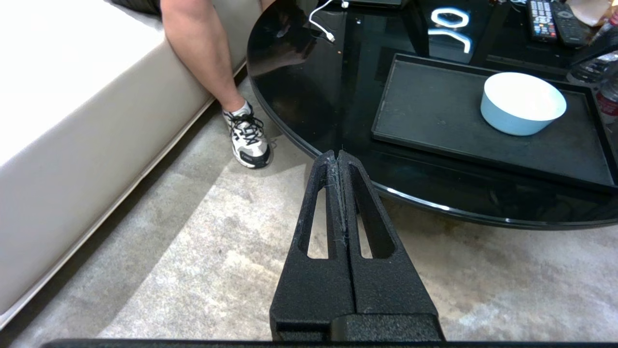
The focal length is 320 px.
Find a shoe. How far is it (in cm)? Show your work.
Position in the image: (248, 140)
Edges: (240, 110), (256, 168)
Apparent size = √((256 - 240)² + (168 - 110)²) = 60 px
True size ≈ 19.1 cm
Depth = focal length × true size / apparent size = 320 × 19.1 / 60 = 101.9 cm
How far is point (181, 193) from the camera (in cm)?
100.5
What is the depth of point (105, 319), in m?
0.778
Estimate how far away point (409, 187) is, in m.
0.442
